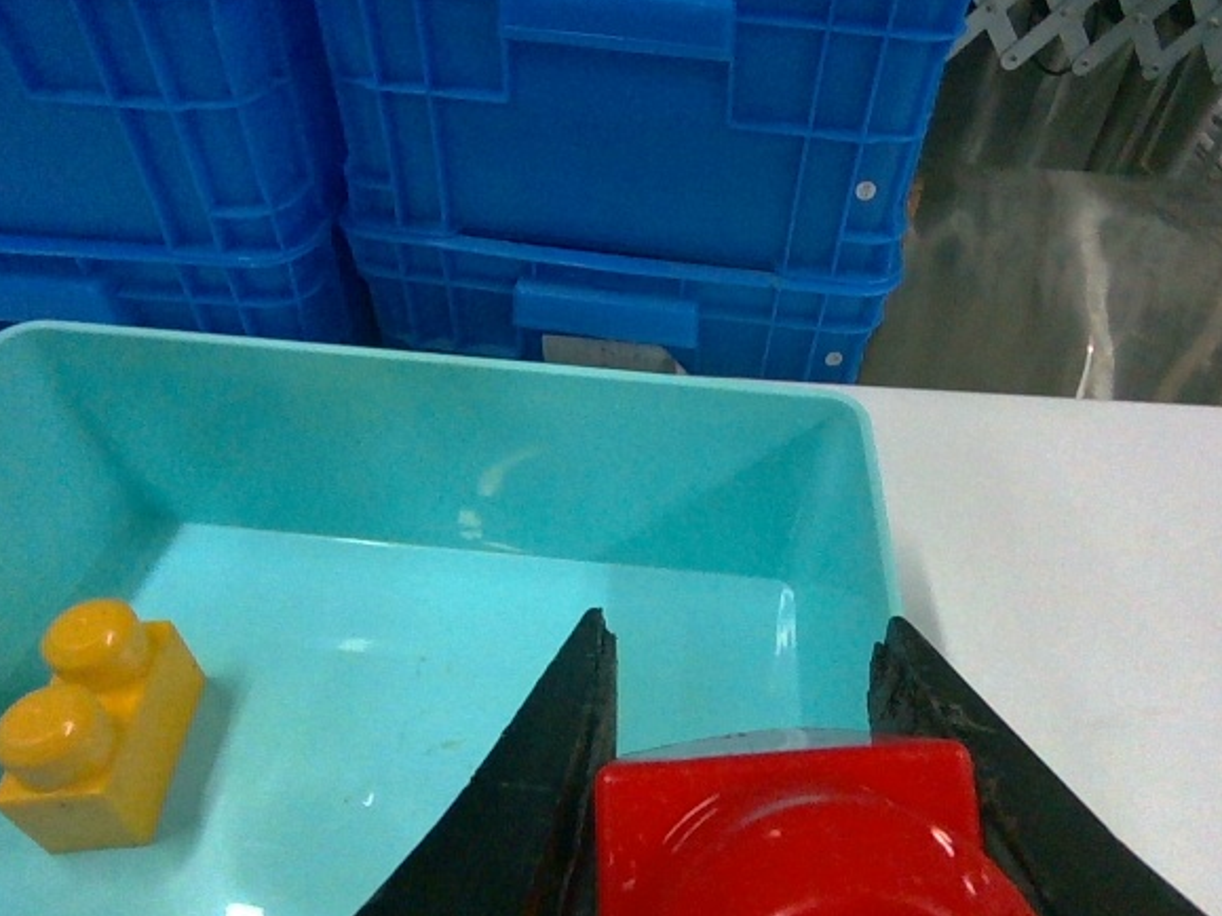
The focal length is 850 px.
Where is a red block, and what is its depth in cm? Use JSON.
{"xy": [800, 851], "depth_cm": 6.1}
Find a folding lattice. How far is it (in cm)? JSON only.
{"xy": [1128, 9], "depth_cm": 114.0}
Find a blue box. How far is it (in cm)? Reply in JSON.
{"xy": [507, 461], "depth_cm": 33.1}
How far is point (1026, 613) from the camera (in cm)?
36.5
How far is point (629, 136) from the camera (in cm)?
41.3
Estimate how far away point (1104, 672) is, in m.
0.346
